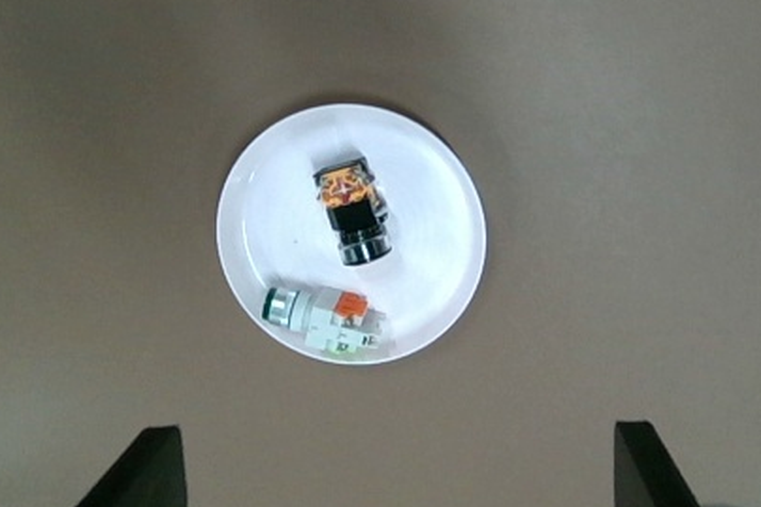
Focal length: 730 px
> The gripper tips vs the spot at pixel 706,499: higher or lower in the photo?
Higher
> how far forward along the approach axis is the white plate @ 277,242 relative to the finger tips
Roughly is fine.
0.35 m
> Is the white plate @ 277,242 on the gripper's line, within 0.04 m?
No
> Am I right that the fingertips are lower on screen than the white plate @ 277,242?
Yes
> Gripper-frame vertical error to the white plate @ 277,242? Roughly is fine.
0.03 m down
